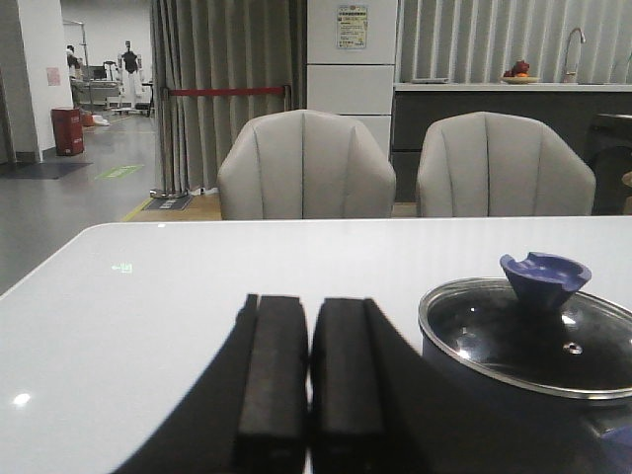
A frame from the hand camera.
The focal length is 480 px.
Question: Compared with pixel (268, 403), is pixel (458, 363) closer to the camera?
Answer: no

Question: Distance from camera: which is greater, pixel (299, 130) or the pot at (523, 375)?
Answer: pixel (299, 130)

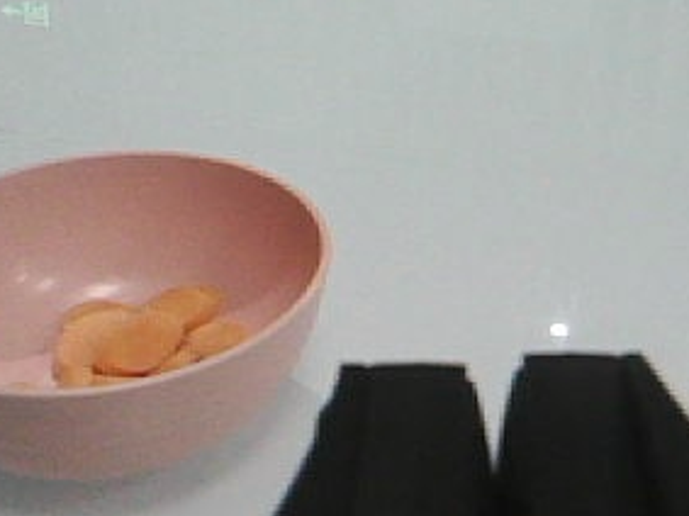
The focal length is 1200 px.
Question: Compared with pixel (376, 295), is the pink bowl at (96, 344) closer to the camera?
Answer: yes

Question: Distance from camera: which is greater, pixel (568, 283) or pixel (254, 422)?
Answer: pixel (568, 283)

